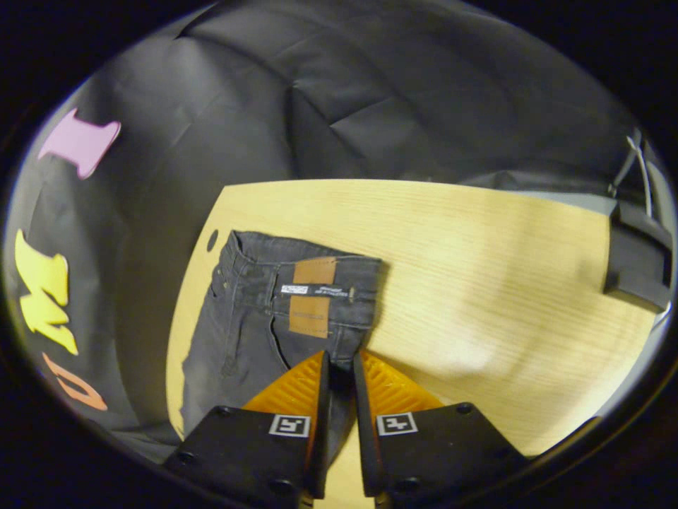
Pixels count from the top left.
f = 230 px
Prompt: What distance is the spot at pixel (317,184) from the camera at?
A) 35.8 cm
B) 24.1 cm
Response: B

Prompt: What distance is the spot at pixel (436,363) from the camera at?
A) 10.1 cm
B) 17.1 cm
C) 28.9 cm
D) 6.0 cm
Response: A

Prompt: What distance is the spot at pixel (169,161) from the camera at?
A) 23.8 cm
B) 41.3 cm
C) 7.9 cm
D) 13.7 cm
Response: B

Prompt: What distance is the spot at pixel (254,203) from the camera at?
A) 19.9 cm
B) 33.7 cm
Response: B

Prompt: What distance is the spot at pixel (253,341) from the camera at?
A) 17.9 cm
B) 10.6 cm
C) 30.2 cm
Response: A

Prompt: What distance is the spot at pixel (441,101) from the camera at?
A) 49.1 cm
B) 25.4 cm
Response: A

